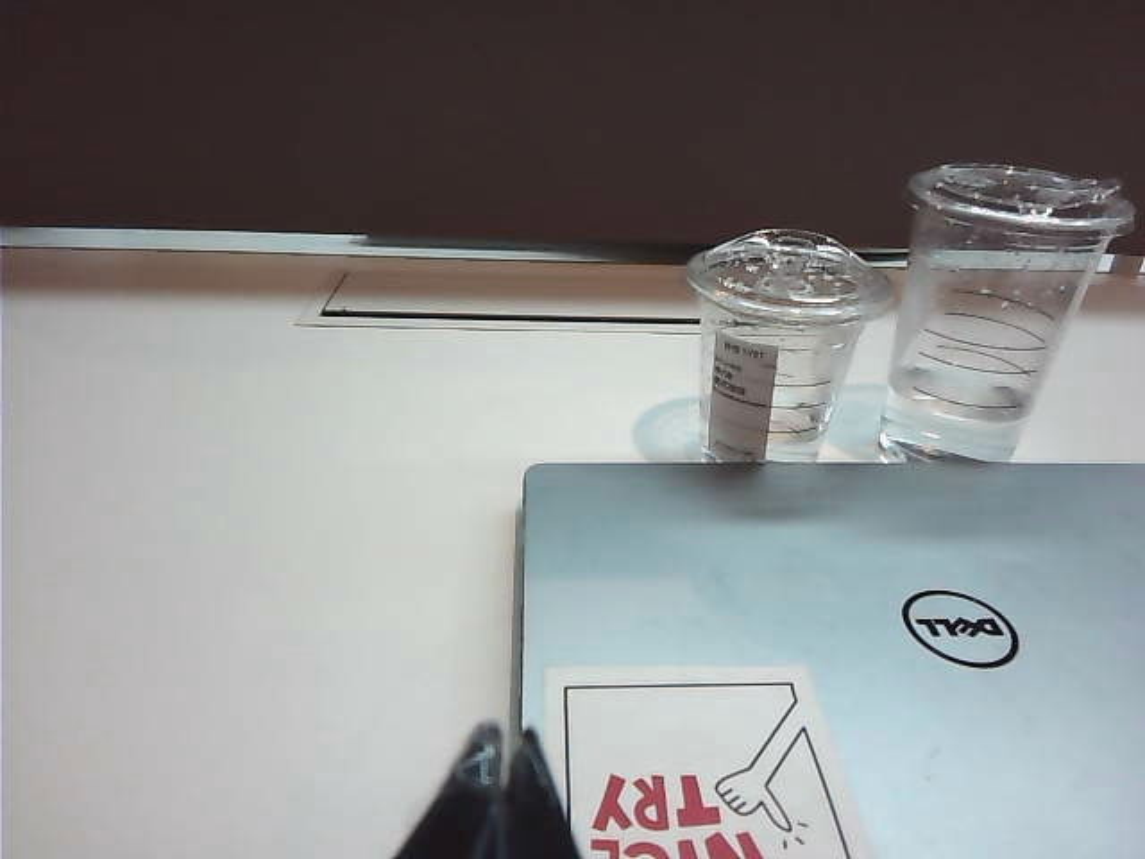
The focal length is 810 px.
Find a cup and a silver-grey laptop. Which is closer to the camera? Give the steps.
Cup: at (1008, 240), depth ~ 35.3 cm
Silver-grey laptop: at (959, 603), depth ~ 31.6 cm
Depths: 31.6 < 35.3
Closer: silver-grey laptop
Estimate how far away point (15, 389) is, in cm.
47.6
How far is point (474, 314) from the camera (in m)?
0.60
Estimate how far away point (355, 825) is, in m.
0.25
